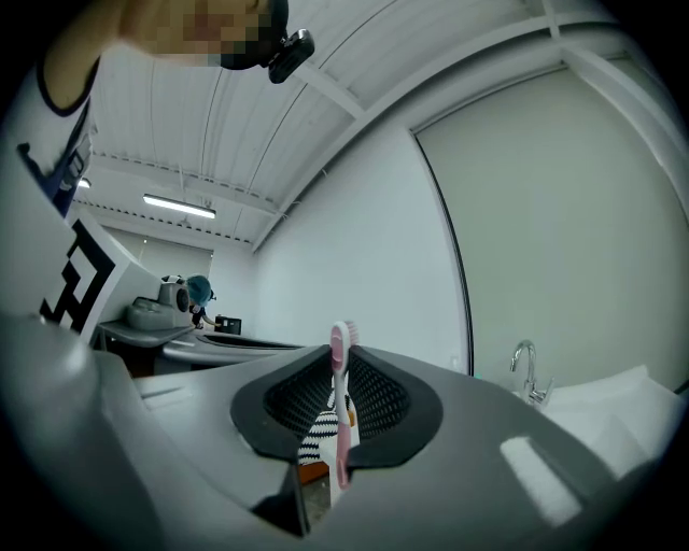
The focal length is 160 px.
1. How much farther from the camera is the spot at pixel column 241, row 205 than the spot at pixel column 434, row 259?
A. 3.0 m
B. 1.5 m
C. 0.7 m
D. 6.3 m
B
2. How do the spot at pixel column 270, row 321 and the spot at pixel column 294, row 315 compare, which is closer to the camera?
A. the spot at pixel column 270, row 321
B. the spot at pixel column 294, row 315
B
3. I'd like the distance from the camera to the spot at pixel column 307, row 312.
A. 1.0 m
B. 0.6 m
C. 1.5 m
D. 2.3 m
C
